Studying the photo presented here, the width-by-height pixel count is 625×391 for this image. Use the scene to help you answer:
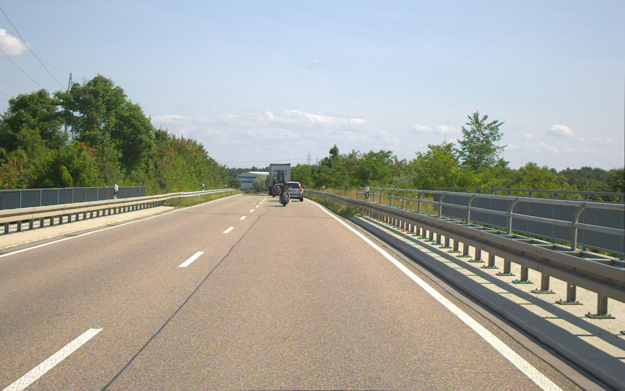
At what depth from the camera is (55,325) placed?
11.3 meters

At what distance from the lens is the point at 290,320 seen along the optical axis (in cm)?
1178

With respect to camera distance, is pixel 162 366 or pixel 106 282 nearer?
pixel 162 366

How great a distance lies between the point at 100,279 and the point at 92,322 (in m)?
4.74

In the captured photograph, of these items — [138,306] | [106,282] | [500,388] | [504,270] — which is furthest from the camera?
[504,270]

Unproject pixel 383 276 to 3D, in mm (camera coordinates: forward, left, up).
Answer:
(16849, -1113, -1278)

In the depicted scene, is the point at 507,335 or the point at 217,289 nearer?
the point at 507,335

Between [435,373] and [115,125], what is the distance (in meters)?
63.1

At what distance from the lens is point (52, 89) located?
73566 mm

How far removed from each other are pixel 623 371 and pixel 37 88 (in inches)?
2663

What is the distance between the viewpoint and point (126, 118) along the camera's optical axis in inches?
3057

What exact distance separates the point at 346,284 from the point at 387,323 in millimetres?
4139

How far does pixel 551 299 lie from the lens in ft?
44.0

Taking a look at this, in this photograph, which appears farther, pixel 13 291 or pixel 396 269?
pixel 396 269

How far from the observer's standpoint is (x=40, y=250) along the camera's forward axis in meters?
22.3

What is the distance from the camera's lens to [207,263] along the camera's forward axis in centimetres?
1931

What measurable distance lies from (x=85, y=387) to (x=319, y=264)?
11326mm

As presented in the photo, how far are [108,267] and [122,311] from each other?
19.0ft

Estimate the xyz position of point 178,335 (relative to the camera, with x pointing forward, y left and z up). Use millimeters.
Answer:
(10863, 1289, -1387)

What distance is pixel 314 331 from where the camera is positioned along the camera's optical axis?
10971mm

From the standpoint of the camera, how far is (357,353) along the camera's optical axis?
9803 mm

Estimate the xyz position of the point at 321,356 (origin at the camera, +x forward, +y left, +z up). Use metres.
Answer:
(9.43, -0.10, -1.39)

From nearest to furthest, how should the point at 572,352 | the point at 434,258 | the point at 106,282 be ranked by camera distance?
the point at 572,352 → the point at 106,282 → the point at 434,258
